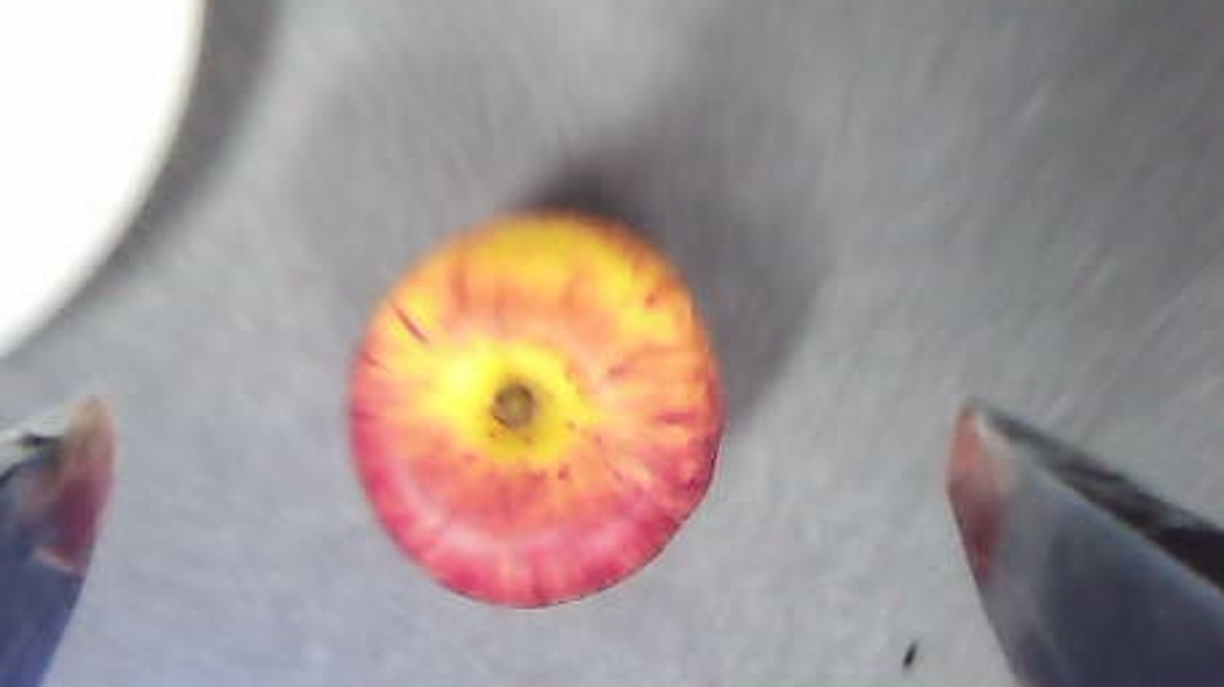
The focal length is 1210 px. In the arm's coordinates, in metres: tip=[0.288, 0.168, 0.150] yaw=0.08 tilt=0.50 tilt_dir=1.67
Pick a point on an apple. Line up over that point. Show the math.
Apple: at (535, 417)
Going straight down, the gripper lands at: (536, 403)
Gap right in the picture ≈ 0.000 m
Gap up in the picture ≈ -0.002 m
Picture right, in the arm's axes = (cos(yaw), sin(yaw)) = (cos(0.08), sin(0.08)) = (0.997, 0.080)
Picture up, in the arm's axes = (-sin(yaw), cos(yaw)) = (-0.080, 0.997)
Move = gap right × picture right + gap up × picture up = 0.000 × (0.997, 0.080) + (-0.002) × (-0.080, 0.997) = (0.000, -0.002) m
Goal = tip + move = (0.288, 0.168) + (0.000, -0.002) = (0.288, 0.166) m
Distance to move = √(0.000² + (-0.002)²) = 0.002 m
Lined up before moving (within 0.02 m)? 0.002 < 0.02, so yes
